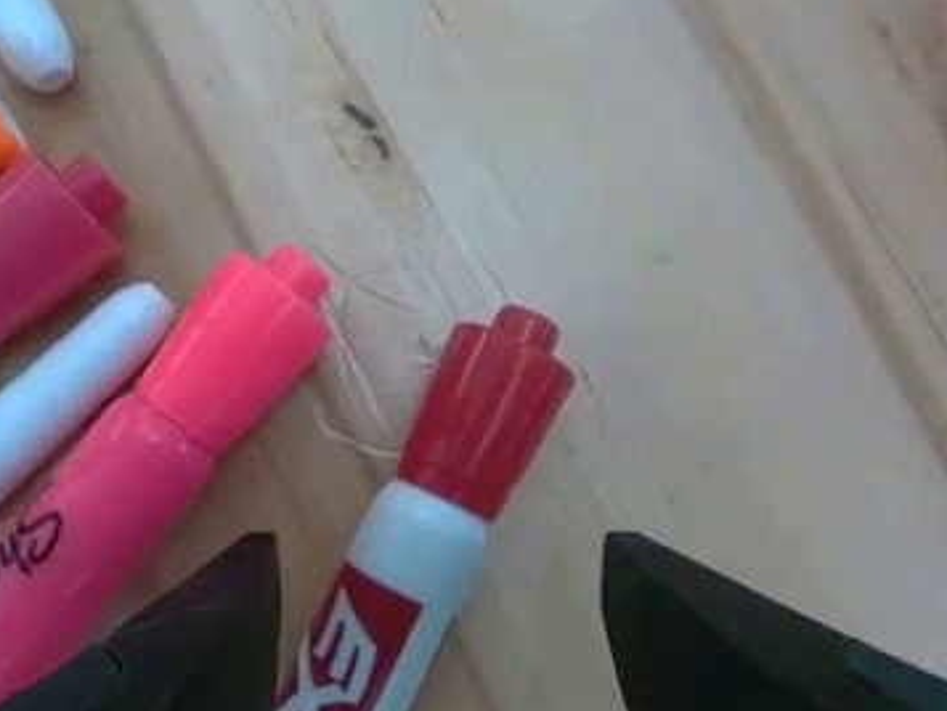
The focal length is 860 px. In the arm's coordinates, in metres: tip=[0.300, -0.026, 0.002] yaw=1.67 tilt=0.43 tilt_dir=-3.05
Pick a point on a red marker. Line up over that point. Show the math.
Red marker: pixel (423, 542)
Going straight down, the gripper lands at: (439, 555)
Error right in the picture ~ -0.003 m
Error up in the picture ~ 0.001 m
Picture right, in the arm's axes = (cos(yaw), sin(yaw)) = (cos(1.67), sin(1.67)) = (-0.099, 0.995)
Picture up, in the arm's axes = (-sin(yaw), cos(yaw)) = (-0.995, -0.099)
Move = error right * picture right + error up * picture up = -0.003 * (-0.099, 0.995) + 0.001 * (-0.995, -0.099) = (-0.001, -0.003) m
New position = tip + move = (0.300, -0.026) + (-0.001, -0.003) = (0.299, -0.029) m
Distance to move = sqrt((-0.001)**2 + (-0.003)**2) = 0.003 m
Lined up to begin with (within 0.02 m)? 0.003 < 0.02, so yes
